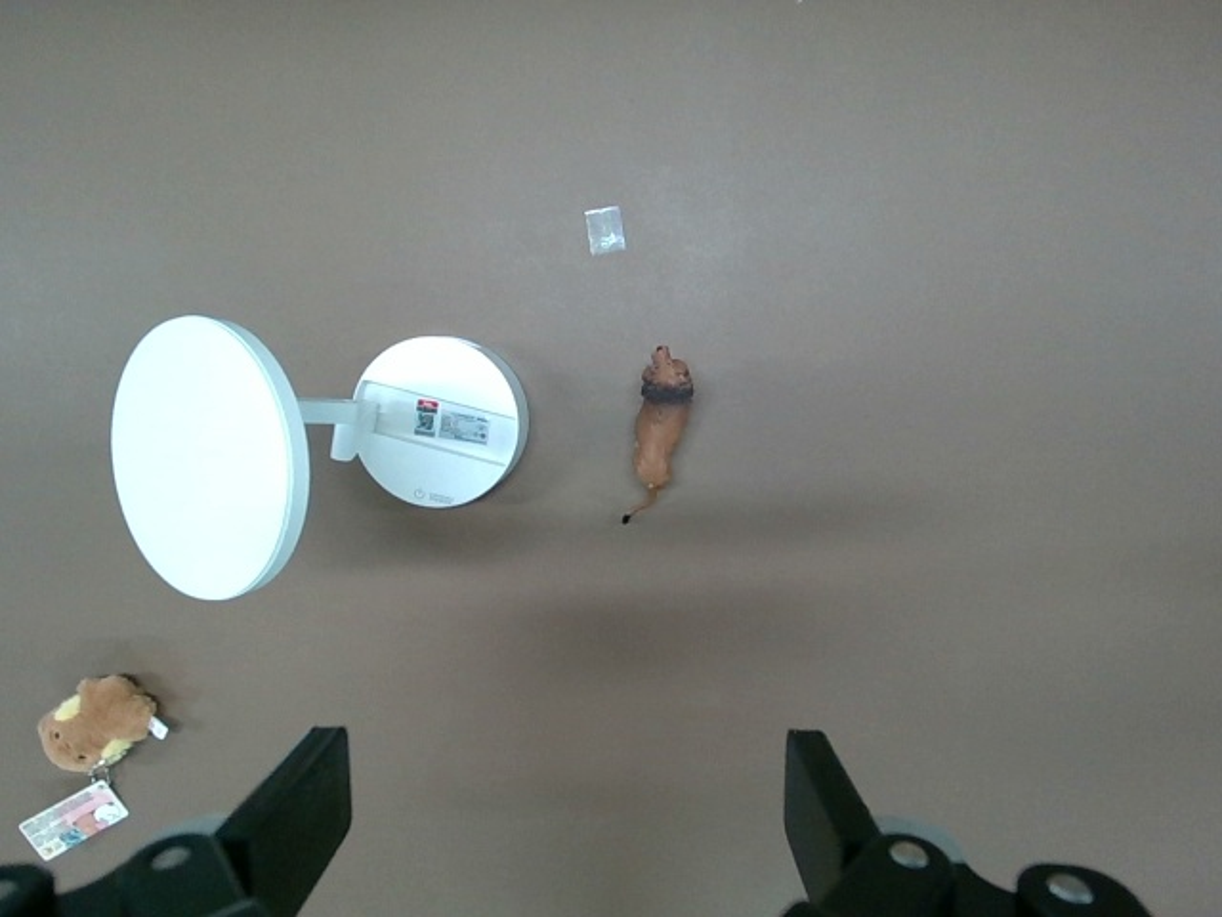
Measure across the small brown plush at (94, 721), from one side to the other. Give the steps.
Real size ≈ 5.9 cm
Edges: (71, 696), (124, 754)
Size in pixels = √((124 - 71)² + (754 - 696)²) = 79 px
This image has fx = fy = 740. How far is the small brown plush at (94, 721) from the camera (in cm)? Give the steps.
Depth = focal length · real size / size in pixels = 740 · 5.9 / 79 = 55.3 cm
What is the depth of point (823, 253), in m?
0.500
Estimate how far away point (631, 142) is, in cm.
49.7
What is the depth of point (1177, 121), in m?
0.473
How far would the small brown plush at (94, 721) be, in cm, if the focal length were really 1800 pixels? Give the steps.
Depth = focal length · real size / size in pixels = 1800 · 5.9 / 79 = 134.4 cm
